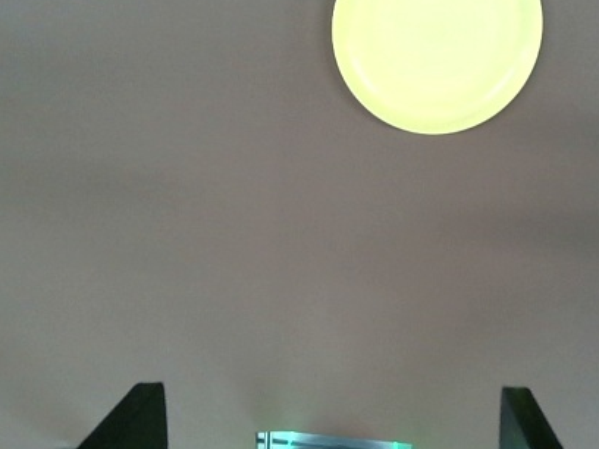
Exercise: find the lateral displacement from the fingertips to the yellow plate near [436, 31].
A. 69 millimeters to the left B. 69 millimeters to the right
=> B
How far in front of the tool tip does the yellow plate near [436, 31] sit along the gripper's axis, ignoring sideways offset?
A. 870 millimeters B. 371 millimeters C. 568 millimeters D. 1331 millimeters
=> B
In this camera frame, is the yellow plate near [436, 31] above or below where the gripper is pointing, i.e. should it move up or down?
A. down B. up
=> B
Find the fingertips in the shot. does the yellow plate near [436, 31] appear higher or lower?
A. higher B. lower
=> A
